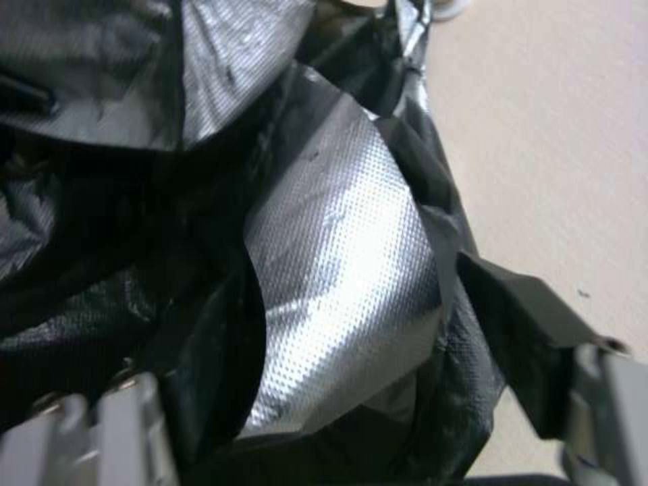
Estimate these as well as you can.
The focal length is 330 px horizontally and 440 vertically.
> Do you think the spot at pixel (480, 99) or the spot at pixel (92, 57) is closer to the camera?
The spot at pixel (92, 57)
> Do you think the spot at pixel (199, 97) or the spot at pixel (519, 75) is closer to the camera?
The spot at pixel (199, 97)
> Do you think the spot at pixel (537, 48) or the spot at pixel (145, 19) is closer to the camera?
The spot at pixel (145, 19)
